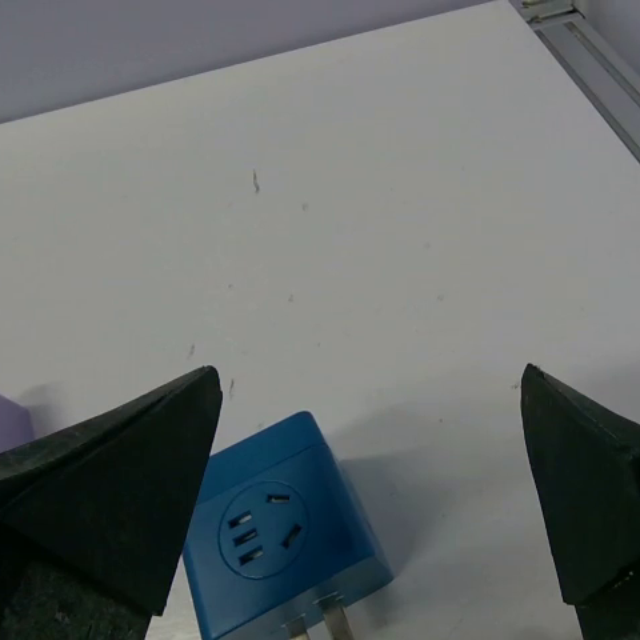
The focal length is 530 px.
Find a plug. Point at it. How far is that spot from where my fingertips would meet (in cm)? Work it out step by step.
Where the fingertips would meet: at (366, 382), depth ≈ 14.9 cm
Plug: at (282, 552), depth ≈ 16.9 cm
Ahead = object depth - fingertip depth = 16.9 - 14.9 = 2.0 cm
Right of the fingertips ≈ -2.8 cm
Down from the fingertips ≈ 5.8 cm
Total distance = √(ahead² + right² + down²) = √(2.0² + (-2.8)² + 5.8²) = 6.7 cm
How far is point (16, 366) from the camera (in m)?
0.301
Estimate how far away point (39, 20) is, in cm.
40.9
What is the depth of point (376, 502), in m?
0.232
